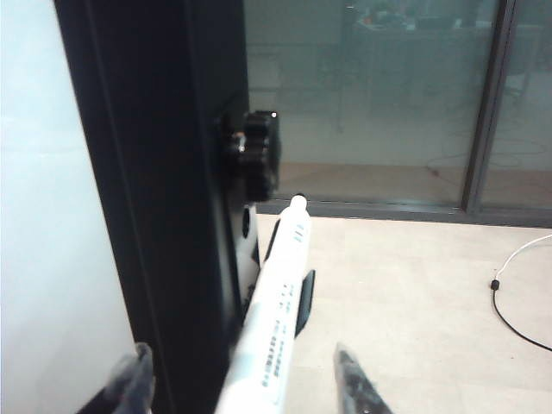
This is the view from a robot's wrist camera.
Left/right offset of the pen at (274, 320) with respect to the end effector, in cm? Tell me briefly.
About 0.7 centimeters right, I think.

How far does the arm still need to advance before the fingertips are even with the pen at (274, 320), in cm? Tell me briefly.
The pen at (274, 320) is 1.3 centimeters ahead.

